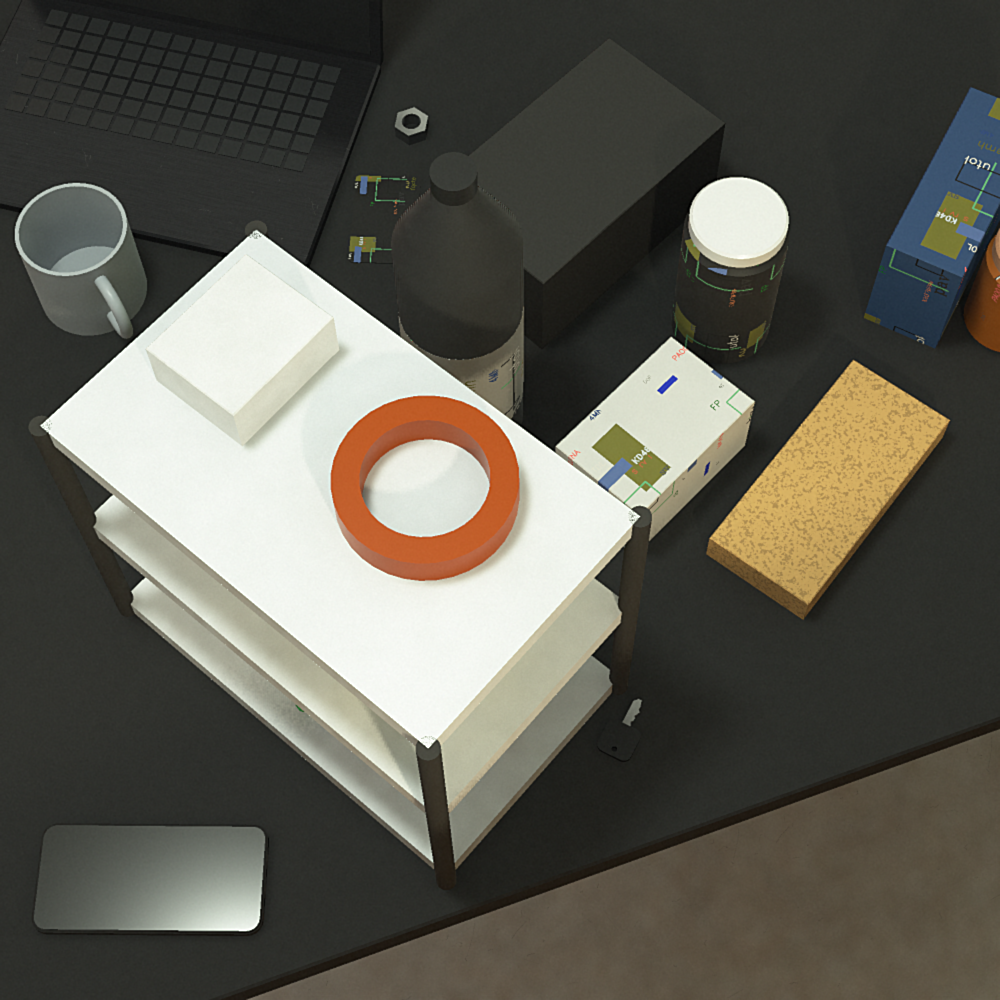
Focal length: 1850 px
(1) Distance from camera to the box @ (827, 488): does it exceed 0.96 m?
Solution: yes
(2) Distance from camera to the jar @ (729, 269): does it exceed 0.6 m?
Solution: yes
(3) is the laptop @ (190, 111) more distant from the lens than the surface at (909, 886)
Solution: no
(4) Let me know the depth of the surface at (630, 439).
Solution: 1.34 m or so.
(5) what depth is the surface at (298, 37) at
Solution: The surface at (298, 37) sits about 1.57 m away.
